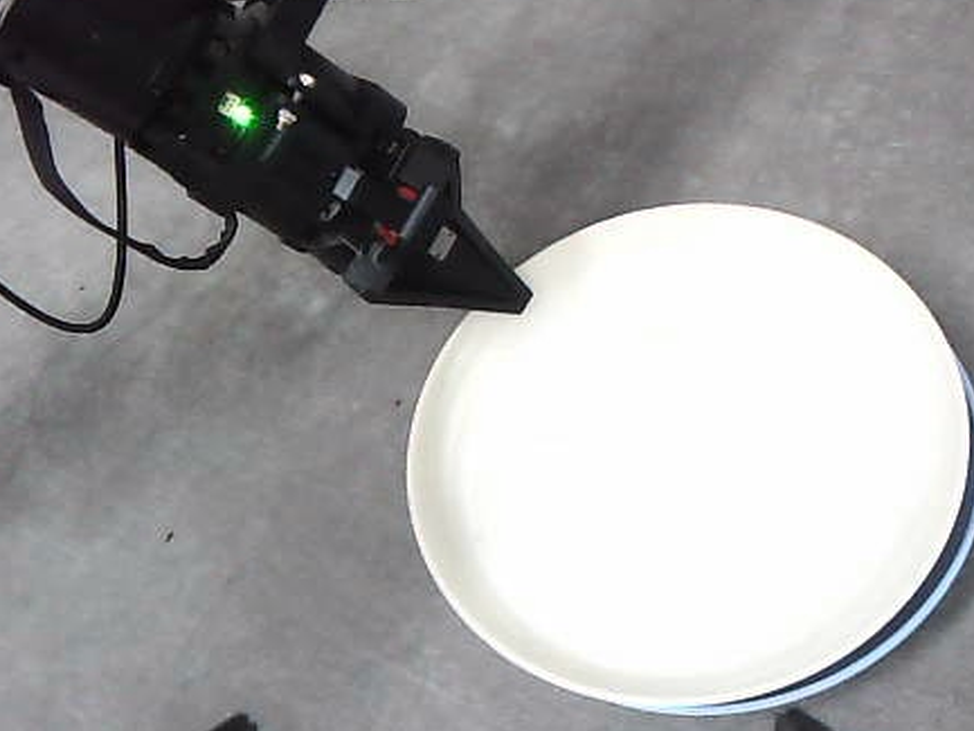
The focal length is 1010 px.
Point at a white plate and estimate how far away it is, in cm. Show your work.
Location: (689, 473)
Edge pixels: (485, 640), (895, 275)
Size in the image = sqrt((895 - 485)^2 + (640 - 275)^2) = 549 px
Real size: about 21.1 cm
Distance = focal length * real size / size in the image = 1010 * 21.1 / 549 = 38.8 cm
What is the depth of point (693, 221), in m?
0.428
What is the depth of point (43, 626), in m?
0.462
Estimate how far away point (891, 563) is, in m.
0.362
